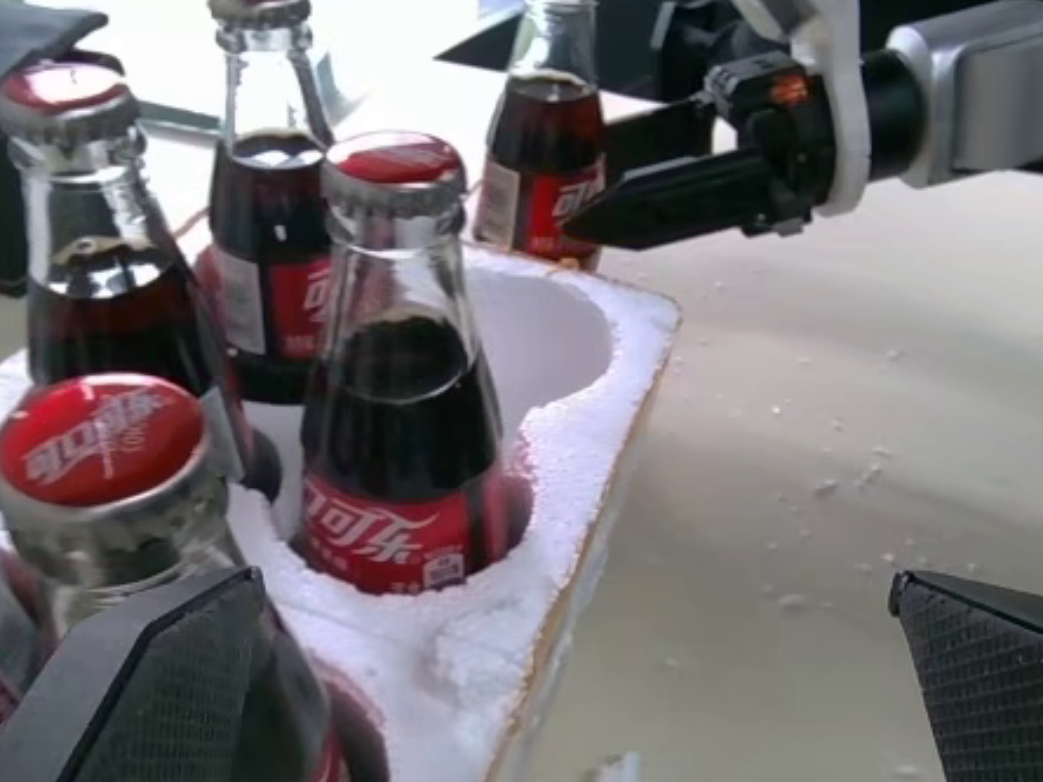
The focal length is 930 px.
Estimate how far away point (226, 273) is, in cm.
27.6
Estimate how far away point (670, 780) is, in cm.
28.0
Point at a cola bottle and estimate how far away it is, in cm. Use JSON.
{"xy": [409, 508], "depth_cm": 20.7}
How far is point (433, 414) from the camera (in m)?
0.201
